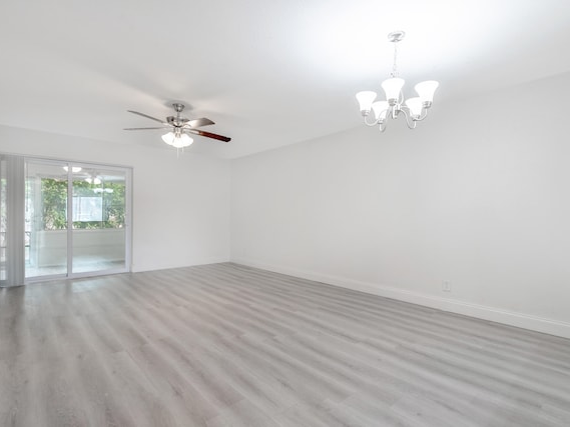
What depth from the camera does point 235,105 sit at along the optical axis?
13.0 ft

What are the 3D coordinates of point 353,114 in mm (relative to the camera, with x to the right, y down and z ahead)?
(991, -1434, 4194)

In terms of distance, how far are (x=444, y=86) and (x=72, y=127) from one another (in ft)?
18.6

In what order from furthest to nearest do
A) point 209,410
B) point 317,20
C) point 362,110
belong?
1. point 362,110
2. point 317,20
3. point 209,410

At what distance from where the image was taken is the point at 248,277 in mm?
5752

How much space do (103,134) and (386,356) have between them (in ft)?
19.0

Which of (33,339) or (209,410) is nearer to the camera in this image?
(209,410)

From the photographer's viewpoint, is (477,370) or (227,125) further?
(227,125)

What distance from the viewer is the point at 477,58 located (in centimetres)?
264

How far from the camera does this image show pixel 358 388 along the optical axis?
2.06 m

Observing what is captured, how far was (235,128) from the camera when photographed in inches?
197

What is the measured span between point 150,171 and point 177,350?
4.73 metres

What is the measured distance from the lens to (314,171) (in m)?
5.52

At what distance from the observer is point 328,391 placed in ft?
6.68

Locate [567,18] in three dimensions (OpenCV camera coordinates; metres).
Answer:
(2.09, -1.45, 2.08)

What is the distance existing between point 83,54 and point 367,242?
414 centimetres

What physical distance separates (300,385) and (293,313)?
1558mm

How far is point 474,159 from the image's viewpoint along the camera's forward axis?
11.4ft

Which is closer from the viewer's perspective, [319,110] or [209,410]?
[209,410]

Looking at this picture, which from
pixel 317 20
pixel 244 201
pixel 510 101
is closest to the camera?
pixel 317 20

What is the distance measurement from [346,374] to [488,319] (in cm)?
219

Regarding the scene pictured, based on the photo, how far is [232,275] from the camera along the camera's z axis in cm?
594

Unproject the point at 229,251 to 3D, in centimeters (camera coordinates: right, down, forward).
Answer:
(-141, 98, 765)
